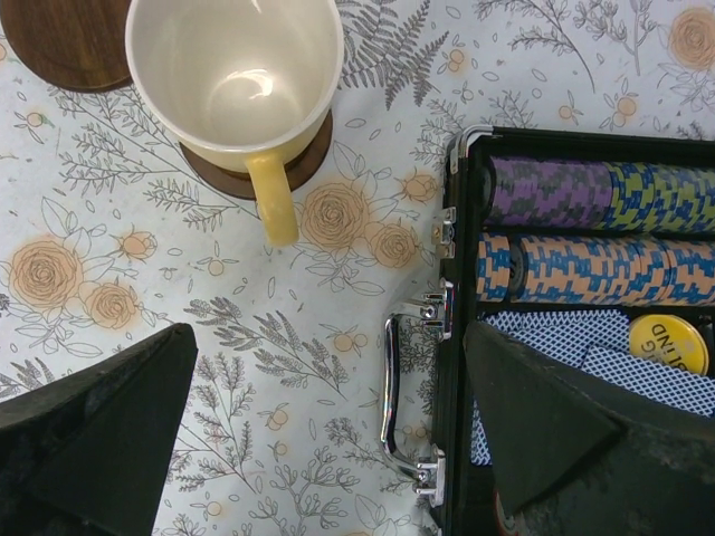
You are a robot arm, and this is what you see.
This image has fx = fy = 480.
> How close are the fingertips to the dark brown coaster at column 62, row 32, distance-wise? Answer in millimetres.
245 mm
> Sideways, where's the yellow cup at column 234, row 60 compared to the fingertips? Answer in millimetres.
Left: 53 mm
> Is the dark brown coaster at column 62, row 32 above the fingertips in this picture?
Yes
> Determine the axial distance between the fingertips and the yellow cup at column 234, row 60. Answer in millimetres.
177 mm
